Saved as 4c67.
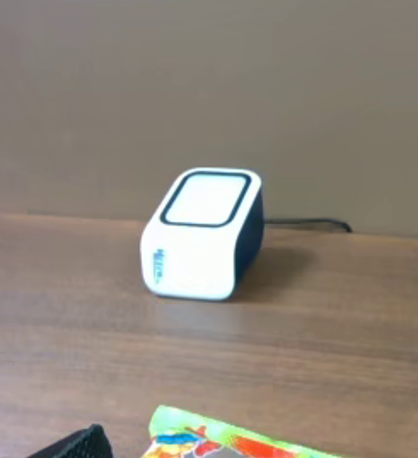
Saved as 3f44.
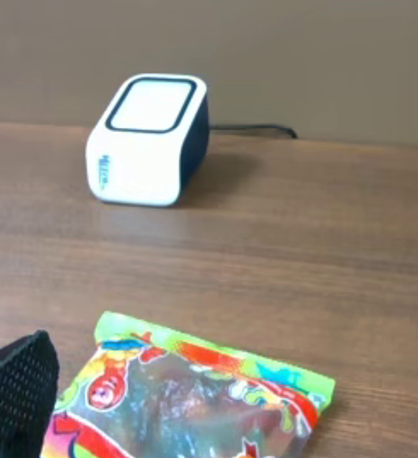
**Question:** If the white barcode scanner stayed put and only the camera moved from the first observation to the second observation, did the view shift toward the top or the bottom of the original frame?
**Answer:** the bottom

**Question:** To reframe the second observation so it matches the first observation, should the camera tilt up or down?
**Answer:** up

